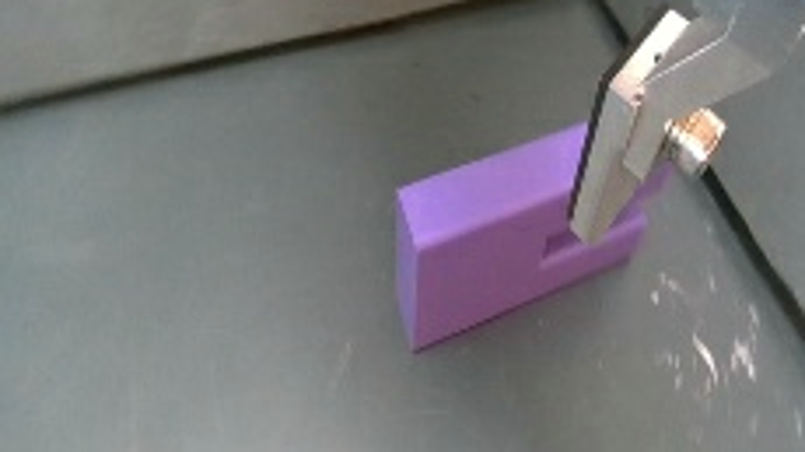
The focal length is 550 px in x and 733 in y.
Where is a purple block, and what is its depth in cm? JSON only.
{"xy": [477, 243], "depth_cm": 17.8}
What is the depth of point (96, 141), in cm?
24.8
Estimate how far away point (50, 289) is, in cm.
21.1
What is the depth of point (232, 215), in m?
0.23
